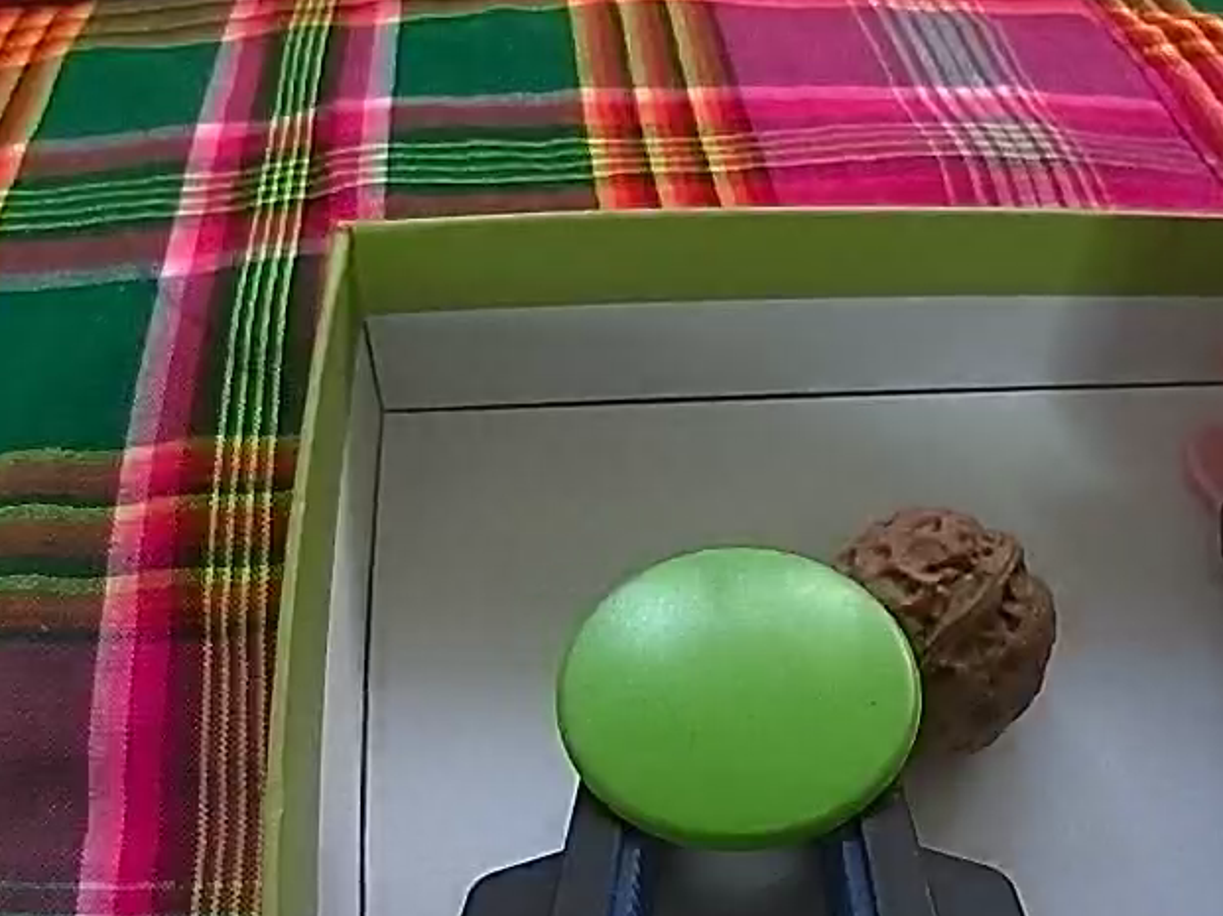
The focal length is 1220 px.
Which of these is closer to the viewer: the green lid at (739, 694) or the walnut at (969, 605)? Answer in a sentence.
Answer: Comparing the green lid at (739, 694) and the walnut at (969, 605), the smaller distance from the camera belongs to the green lid.
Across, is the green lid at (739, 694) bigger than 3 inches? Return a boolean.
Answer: False
